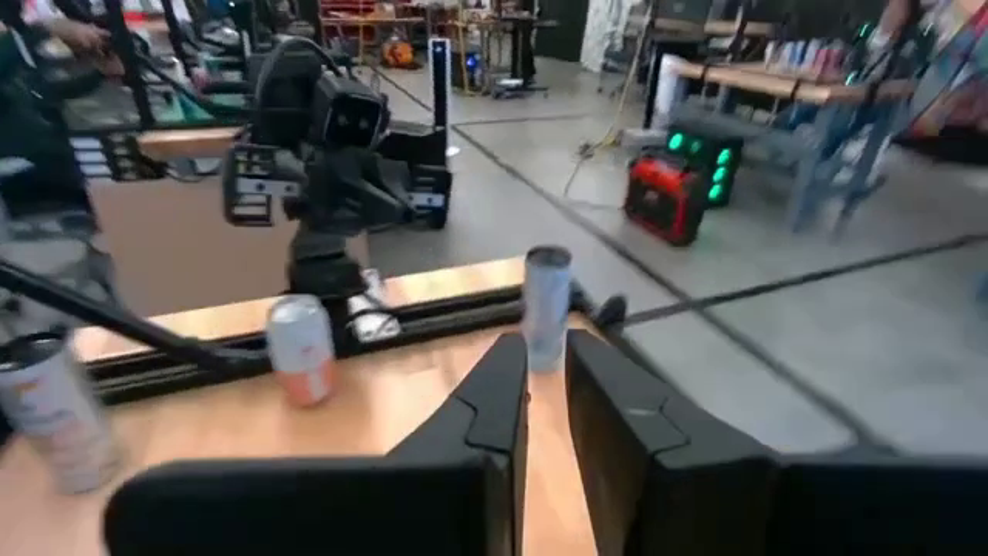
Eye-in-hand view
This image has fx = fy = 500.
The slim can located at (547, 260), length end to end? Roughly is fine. Approx. 17cm.
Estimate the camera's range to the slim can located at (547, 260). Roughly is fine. Approx. 60cm.
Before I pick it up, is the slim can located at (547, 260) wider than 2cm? Yes.
